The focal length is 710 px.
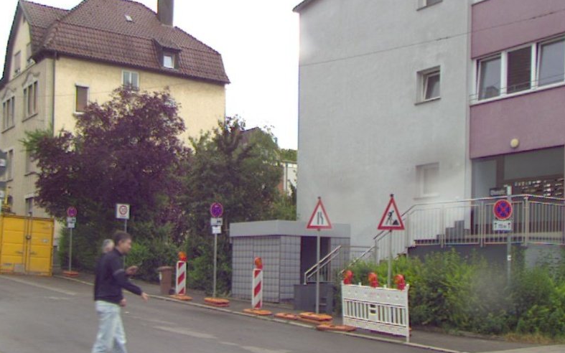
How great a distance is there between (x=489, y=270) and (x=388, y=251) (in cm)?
267

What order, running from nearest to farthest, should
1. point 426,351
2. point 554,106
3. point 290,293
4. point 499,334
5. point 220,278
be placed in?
point 426,351 → point 499,334 → point 554,106 → point 290,293 → point 220,278

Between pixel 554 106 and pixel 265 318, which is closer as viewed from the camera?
pixel 265 318

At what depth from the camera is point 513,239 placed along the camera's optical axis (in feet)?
55.5

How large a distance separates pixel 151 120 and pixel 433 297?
17589 millimetres

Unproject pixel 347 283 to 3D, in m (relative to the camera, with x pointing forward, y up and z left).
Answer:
(16.05, -2.34, -1.46)

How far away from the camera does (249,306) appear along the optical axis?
18.7 m

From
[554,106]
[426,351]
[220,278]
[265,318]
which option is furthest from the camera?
[220,278]

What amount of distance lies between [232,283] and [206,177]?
13.6 feet

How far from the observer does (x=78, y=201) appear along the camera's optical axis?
113ft

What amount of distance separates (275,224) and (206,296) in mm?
3022

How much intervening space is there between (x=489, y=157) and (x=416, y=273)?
4.96m

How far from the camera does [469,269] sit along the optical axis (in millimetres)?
16131

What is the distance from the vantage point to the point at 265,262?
2198 cm

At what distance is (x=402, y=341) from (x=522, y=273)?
326cm

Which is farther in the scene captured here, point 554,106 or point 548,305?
point 554,106

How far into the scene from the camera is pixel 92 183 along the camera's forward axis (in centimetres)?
3122

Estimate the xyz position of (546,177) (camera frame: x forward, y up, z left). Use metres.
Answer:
(18.40, -0.08, -6.48)

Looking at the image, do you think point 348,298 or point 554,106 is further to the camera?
point 554,106

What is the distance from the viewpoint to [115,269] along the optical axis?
877 cm

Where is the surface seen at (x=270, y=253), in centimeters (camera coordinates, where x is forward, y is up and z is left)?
(2177, -230, 41)

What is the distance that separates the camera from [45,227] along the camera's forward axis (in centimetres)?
3121

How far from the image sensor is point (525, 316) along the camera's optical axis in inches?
613
